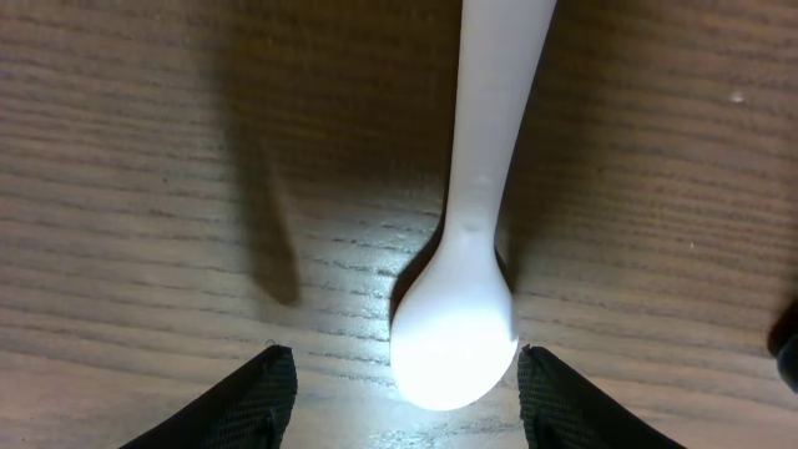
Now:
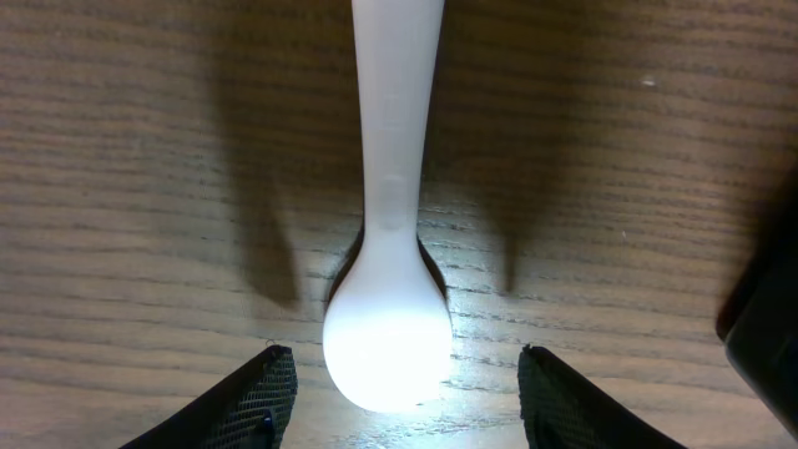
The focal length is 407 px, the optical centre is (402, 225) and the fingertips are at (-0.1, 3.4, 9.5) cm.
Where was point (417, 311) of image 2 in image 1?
[487, 313]
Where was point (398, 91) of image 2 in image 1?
[495, 93]
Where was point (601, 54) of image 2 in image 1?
[694, 67]
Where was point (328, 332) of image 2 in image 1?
[396, 330]
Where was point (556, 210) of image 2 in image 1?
[629, 218]
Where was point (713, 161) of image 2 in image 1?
[789, 179]
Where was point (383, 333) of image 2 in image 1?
[455, 334]
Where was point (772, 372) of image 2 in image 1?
out of view
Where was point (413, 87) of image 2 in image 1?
[510, 90]
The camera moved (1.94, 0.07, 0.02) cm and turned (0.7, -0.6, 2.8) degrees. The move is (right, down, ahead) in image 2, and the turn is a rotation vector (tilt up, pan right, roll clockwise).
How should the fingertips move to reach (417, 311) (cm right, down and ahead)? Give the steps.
Same point in image 1: (487, 313)
Lens distortion: small
Without the rotation = (487, 313) rotated by (-0.7, 0.6, -2.8) degrees = (496, 314)
Disparity in x = 496 - 417 = 79 px
Pixels from centre = 496 - 402 = 94 px
Depth = (focal length × move right - pixels from centre × move ahead) / disparity = (407 × 1.94 - 94 × 0.02) / 79 = (789.58 - 1.88) / 79 = 787.7 / 79 = 10.0 cm
Right of the camera = (x - centre x) × depth / focal length = (417 - 402) × 10.0 / 407 = 0.4 cm
Down from the camera = (y - centre y) × depth / focal length = (311 - 225) × 10.0 / 407 = 2.1 cm
Offset = (right, down, depth) - fingertips = (0.4, 2.1, 10.0) - (-0.1, 3.4, 9.5) = (0.5, -1.3, 0.5) cm
Would the fingertips close on that exact spot? maybe
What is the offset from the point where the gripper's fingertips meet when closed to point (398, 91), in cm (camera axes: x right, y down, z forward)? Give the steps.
Same point in image 1: (495, 93)
Lens distortion: small
Without the rotation = (495, 93) rotated by (-0.7, 0.6, -2.8) degrees = (493, 94)
Disparity in x = 493 - 398 = 95 px
Pixels from centre = 493 - 402 = 91 px
Depth = (focal length × move right - pixels from centre × move ahead) / disparity = (407 × 1.94 - 91 × 0.02) / 95 = (789.58 - 1.82) / 95 = 787.76 / 95 = 8.3 cm
Right of the camera = (x - centre x) × depth / focal length = (398 - 402) × 8.3 / 407 = -0.1 cm
Down from the camera = (y - centre y) × depth / focal length = (91 - 225) × 8.3 / 407 = -2.7 cm
Offset = (right, down, depth) - fingertips = (-0.1, -2.7, 8.3) - (-0.1, 3.4, 9.5) = (0.0, -6.1, -1.2) cm
Would the fingertips close on that exact spot? no
